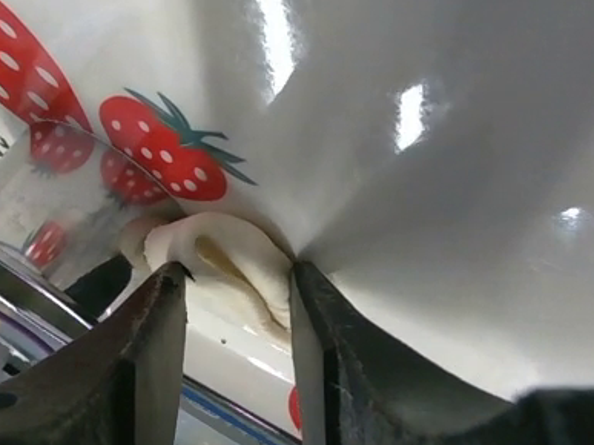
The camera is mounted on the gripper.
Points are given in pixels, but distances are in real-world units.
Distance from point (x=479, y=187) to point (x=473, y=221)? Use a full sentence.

Point (x=479, y=187) lies at a distance from point (x=473, y=221) of about 0.9 cm.

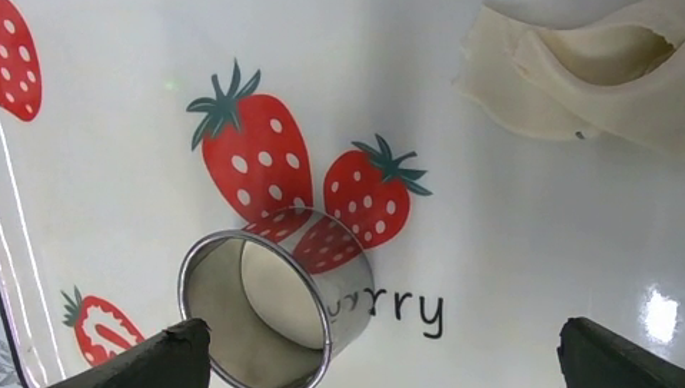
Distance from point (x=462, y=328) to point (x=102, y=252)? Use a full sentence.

Point (x=462, y=328) lies at a distance from point (x=102, y=252) of about 17.0 cm.

